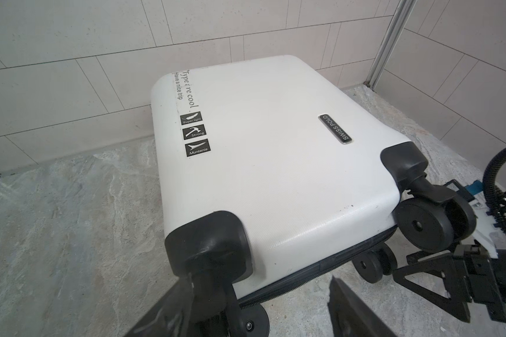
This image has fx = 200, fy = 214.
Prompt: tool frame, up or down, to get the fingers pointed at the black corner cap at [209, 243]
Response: down

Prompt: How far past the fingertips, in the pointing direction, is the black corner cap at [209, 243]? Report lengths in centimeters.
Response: 5.4

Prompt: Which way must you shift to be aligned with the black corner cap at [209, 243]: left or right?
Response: left

